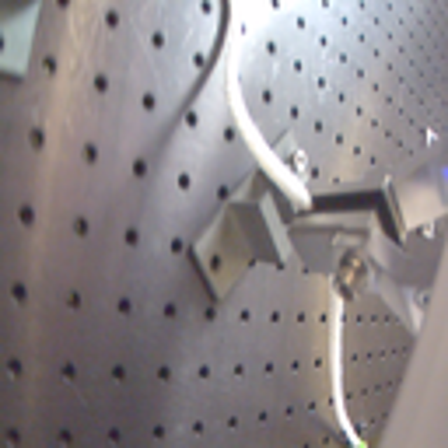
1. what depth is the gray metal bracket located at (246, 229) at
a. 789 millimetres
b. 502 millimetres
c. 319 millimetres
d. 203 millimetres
d. 203 millimetres
